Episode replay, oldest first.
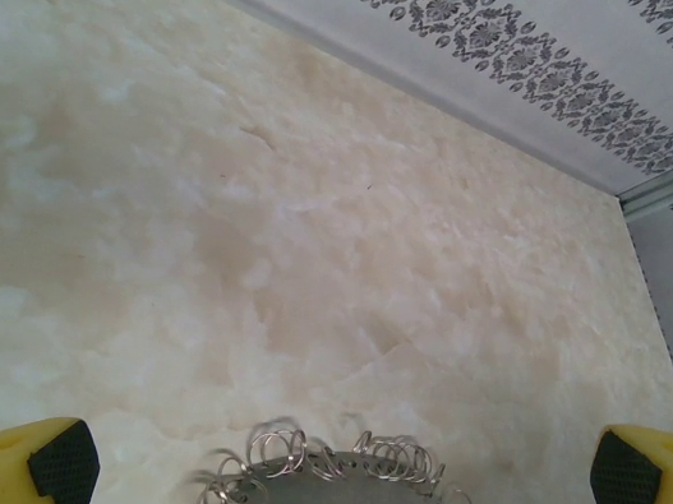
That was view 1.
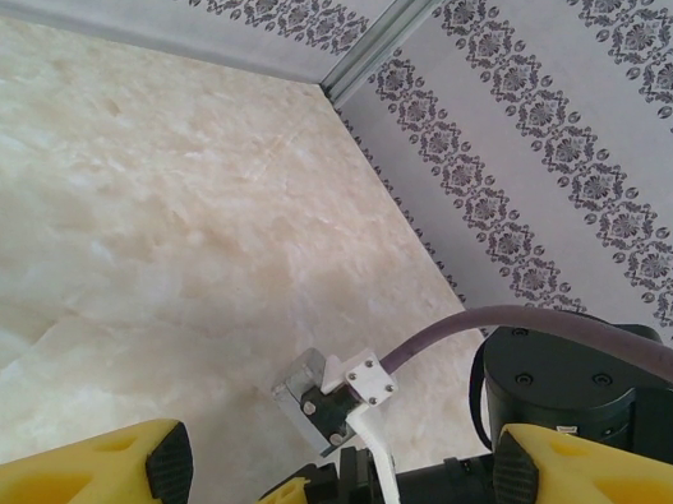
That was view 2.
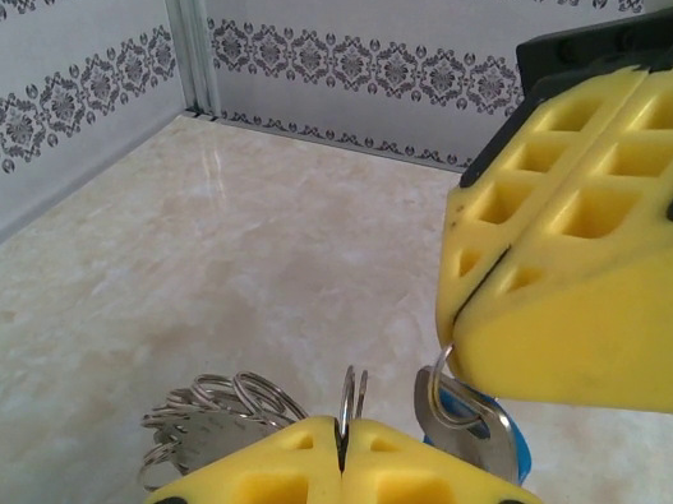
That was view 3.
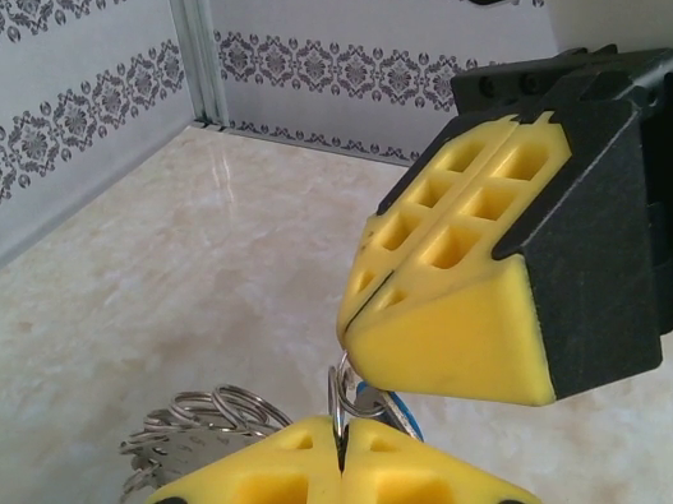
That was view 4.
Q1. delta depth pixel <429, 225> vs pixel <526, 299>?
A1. Something like 0.8 in.

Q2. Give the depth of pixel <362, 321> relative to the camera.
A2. I'd say 4.0 in.

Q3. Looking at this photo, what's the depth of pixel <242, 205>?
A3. Approximately 22.1 in.

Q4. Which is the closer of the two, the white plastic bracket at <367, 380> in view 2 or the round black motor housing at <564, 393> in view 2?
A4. The round black motor housing, by the look of it.

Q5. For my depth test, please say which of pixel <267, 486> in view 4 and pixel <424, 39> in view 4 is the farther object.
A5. Looks like pixel <424, 39> in view 4.

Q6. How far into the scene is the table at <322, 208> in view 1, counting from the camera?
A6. About 14.4 in from the camera.

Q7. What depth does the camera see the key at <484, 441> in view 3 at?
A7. About 3.6 in from the camera.

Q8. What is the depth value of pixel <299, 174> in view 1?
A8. It's about 14.3 in away.

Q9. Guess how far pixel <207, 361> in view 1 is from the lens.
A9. Its depth is about 10.6 in.

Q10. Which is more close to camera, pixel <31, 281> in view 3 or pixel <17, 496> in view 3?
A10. Pixel <17, 496> in view 3 is in front.

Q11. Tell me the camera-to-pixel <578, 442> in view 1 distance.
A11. Approximately 17.7 in.

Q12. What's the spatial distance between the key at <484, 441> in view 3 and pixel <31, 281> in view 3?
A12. Straight line: 18.3 in.

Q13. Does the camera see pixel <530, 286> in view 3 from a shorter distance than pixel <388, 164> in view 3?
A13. Yep

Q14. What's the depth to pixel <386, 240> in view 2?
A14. I'd estimate 24.1 in.

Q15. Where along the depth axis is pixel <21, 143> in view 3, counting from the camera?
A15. I'd say 20.7 in.

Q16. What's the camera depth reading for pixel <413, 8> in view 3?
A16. I'd estimate 23.1 in.

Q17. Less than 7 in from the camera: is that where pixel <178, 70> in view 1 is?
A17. Nope

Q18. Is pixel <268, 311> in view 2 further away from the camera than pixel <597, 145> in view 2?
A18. Nope

